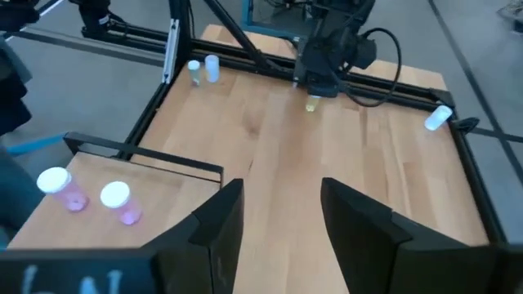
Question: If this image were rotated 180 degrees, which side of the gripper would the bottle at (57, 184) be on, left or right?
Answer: Right.

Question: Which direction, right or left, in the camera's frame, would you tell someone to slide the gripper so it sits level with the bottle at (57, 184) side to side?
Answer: Left.

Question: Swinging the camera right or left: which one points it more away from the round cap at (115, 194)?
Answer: Right.

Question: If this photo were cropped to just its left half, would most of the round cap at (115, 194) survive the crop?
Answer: Yes.

